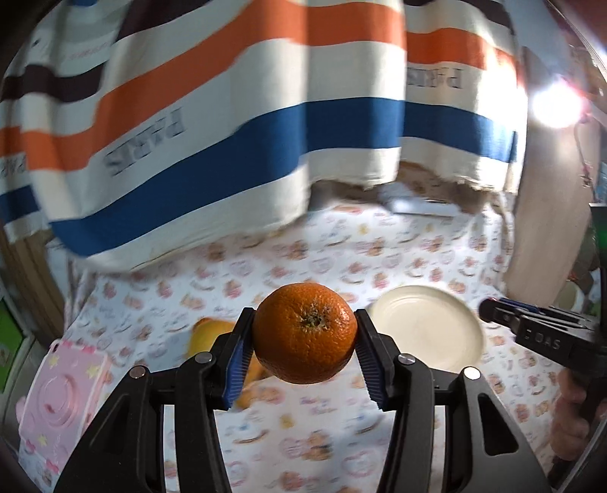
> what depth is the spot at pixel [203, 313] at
around 34.7 cm
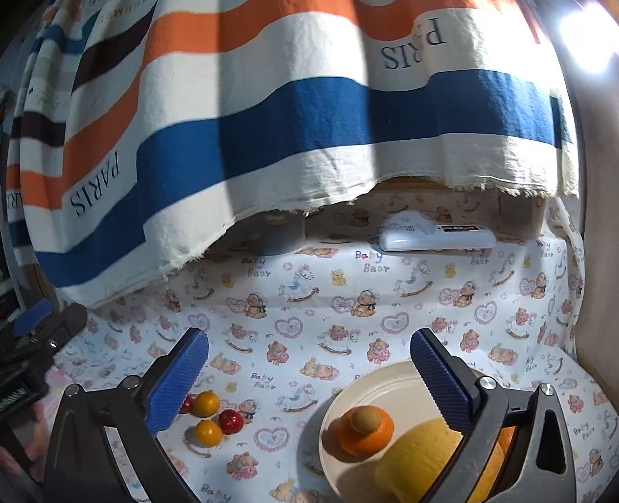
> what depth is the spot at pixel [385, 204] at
around 36.2 cm
